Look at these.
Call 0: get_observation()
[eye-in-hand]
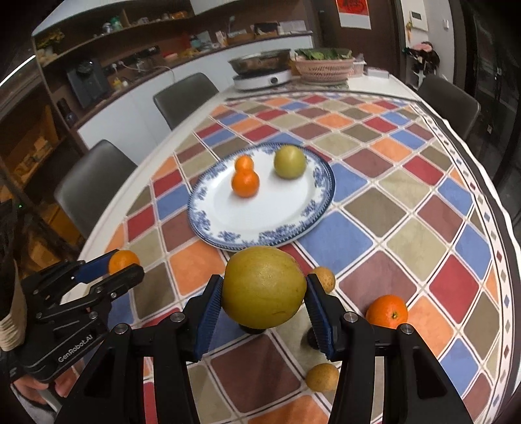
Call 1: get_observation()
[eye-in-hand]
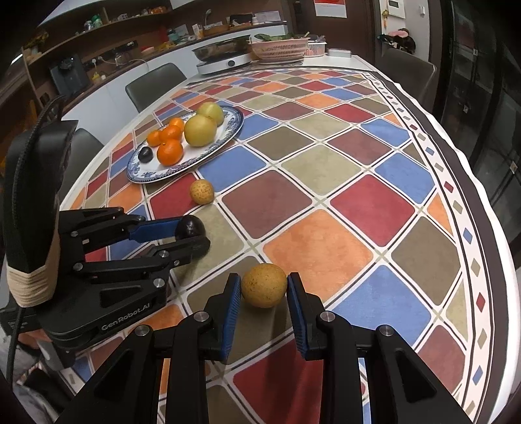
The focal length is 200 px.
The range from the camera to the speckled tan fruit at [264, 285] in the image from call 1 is 0.102 m.
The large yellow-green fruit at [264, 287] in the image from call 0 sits 0.098 m from the camera.
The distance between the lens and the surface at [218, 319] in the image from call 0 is 0.192 m.
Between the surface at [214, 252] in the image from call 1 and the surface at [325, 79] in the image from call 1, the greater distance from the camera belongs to the surface at [325, 79] in the image from call 1.
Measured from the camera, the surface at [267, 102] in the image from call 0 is 0.541 m away.
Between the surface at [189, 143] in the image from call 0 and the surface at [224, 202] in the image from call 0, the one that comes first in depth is the surface at [224, 202] in the image from call 0.
